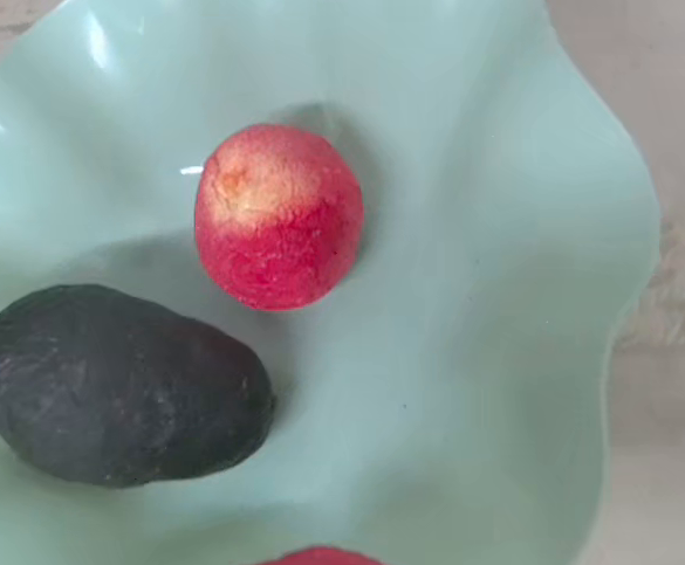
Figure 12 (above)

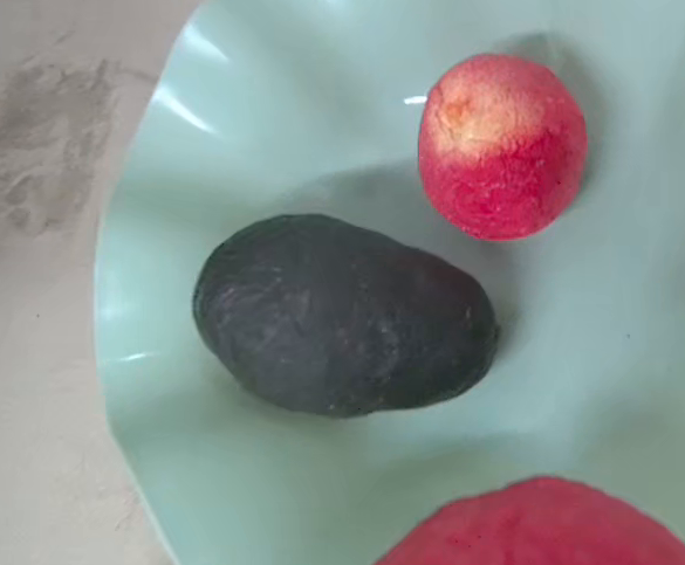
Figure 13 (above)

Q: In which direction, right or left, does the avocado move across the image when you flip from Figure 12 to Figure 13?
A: right
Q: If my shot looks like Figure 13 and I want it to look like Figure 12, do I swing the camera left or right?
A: right
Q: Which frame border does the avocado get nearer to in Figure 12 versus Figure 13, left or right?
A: left
